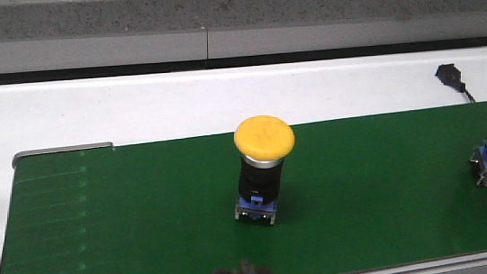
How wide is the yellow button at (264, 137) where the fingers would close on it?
3.6 centimeters
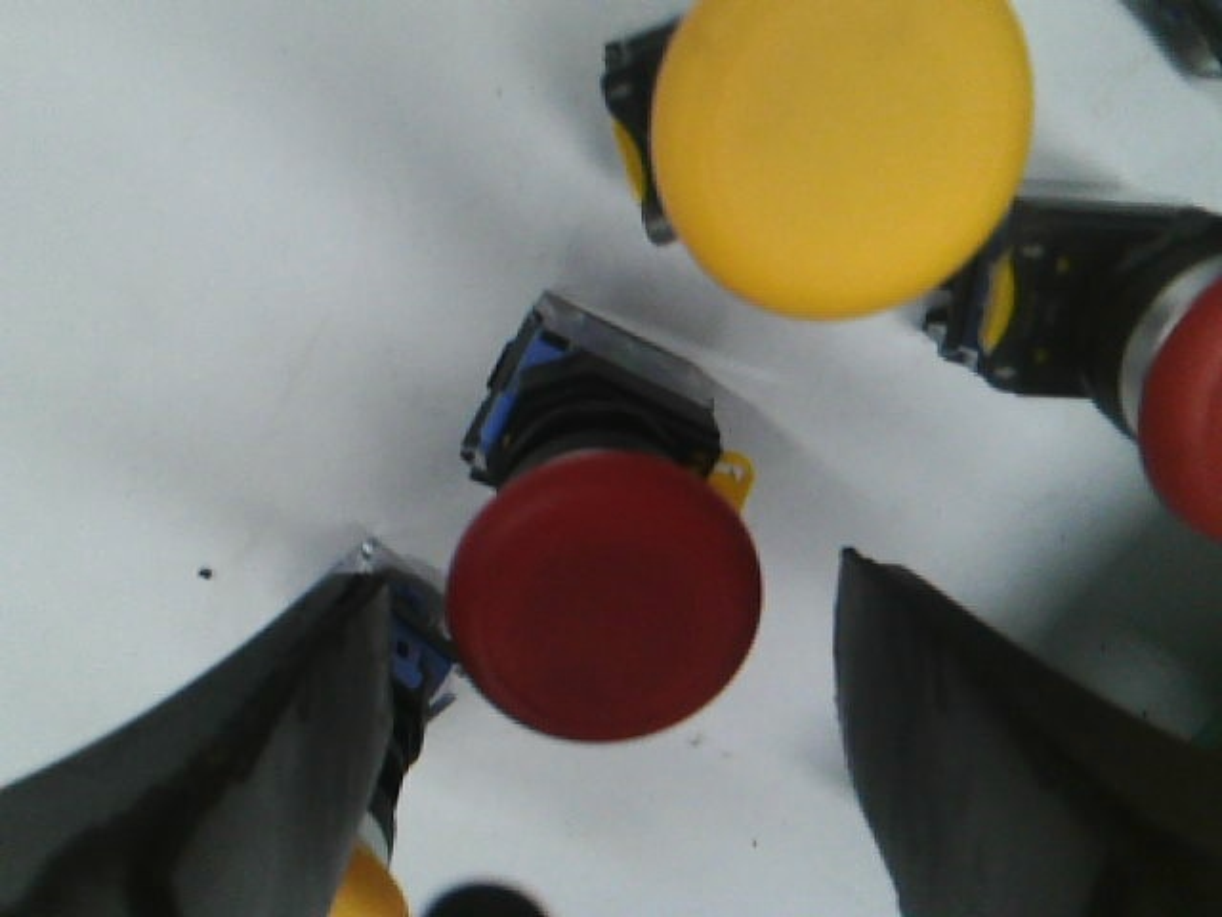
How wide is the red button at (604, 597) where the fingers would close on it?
3.8 centimeters
